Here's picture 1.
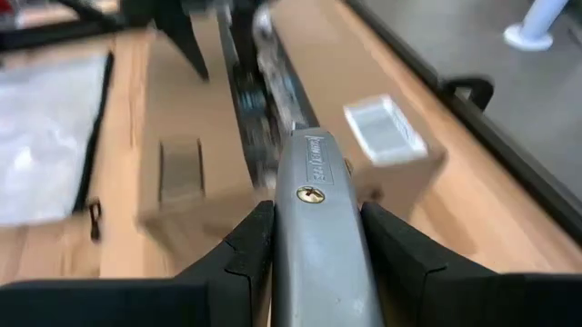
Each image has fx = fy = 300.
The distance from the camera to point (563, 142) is 1.49 m.
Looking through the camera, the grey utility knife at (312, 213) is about 0.09 m away.
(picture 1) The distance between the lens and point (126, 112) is 0.47 m.
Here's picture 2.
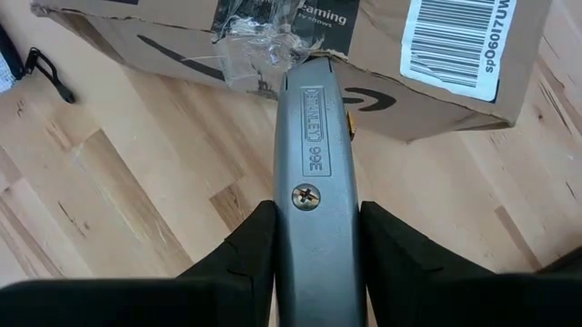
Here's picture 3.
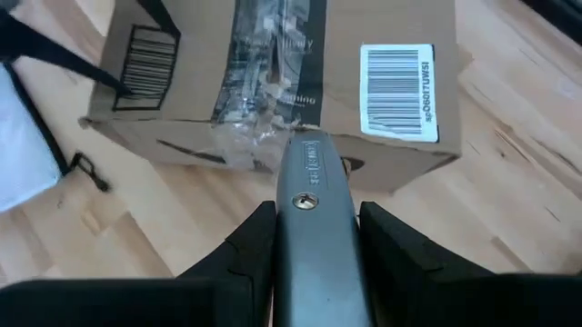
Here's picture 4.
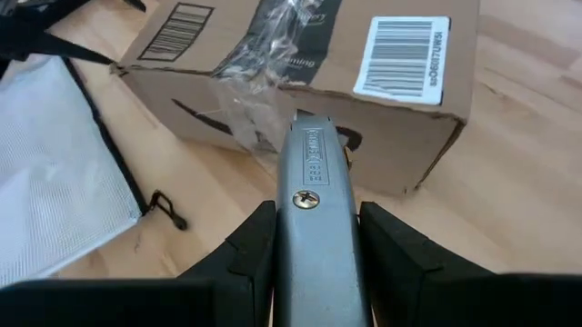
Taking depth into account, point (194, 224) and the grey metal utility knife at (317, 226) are 0.23 m apart.
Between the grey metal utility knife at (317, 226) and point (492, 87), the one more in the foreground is the grey metal utility knife at (317, 226).
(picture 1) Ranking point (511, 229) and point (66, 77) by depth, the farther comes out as point (66, 77).
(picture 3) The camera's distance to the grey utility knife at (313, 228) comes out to 0.09 m.
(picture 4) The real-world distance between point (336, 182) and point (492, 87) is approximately 0.27 m.
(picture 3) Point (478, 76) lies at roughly 0.33 m from the camera.
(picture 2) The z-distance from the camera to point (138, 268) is 0.27 m.
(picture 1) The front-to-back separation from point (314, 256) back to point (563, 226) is 0.25 m.
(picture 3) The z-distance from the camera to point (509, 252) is 0.28 m.
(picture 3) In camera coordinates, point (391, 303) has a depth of 0.08 m.
